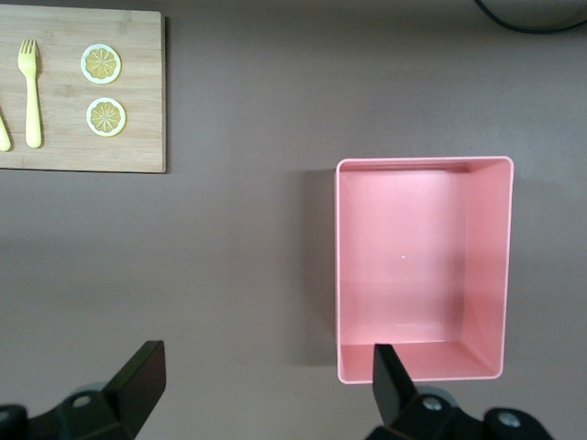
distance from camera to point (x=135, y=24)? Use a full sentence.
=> From the viewpoint of this photo, point (x=135, y=24) is 530 millimetres away.
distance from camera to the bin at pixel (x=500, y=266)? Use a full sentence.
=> From the viewpoint of this photo, the bin at pixel (x=500, y=266) is 504 millimetres away.
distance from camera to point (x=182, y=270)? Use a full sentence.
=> From the viewpoint of this photo, point (x=182, y=270) is 588 millimetres away.
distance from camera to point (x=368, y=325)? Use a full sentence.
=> From the viewpoint of this photo, point (x=368, y=325) is 605 millimetres away.
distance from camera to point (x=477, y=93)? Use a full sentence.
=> From the viewpoint of this photo, point (x=477, y=93) is 564 millimetres away.
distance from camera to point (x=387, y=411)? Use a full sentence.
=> From the viewpoint of this photo, point (x=387, y=411) is 126 millimetres away.
